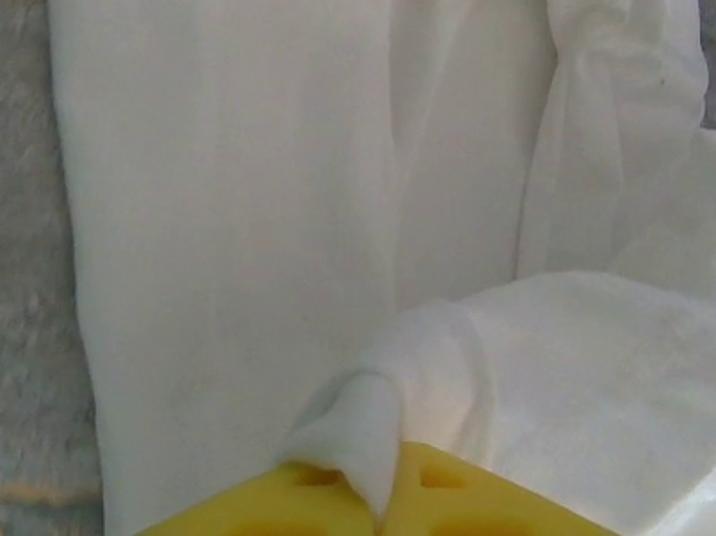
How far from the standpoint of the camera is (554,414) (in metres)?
0.117

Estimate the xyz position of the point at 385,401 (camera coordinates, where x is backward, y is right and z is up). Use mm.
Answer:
(-88, 3, -16)

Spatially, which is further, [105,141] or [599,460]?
[105,141]

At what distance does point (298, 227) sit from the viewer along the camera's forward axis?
19.2cm

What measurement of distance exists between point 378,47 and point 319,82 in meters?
0.022

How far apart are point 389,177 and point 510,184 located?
0.049m

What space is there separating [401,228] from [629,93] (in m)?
0.092

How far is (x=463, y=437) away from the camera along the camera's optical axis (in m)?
0.104

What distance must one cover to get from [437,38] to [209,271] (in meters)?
0.097

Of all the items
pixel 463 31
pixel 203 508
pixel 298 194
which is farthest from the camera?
pixel 463 31

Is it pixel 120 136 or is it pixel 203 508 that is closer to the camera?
pixel 203 508

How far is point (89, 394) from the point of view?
170 millimetres

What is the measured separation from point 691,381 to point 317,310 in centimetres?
10.0

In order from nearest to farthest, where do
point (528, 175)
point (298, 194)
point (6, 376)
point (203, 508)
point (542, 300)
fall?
1. point (203, 508)
2. point (542, 300)
3. point (6, 376)
4. point (298, 194)
5. point (528, 175)

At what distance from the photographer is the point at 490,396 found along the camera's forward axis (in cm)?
10.8

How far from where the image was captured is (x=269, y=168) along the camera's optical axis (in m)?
0.185

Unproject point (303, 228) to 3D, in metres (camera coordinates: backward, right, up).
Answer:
(-0.192, -0.015, 0.011)

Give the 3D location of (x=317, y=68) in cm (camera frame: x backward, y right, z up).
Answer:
(-18.9, -1.1, 5.5)

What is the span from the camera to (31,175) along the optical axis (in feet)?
0.514

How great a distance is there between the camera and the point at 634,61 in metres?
0.222

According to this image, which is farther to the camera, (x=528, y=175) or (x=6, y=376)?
(x=528, y=175)

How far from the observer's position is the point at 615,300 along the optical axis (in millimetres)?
126

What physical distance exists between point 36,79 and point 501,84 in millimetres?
137
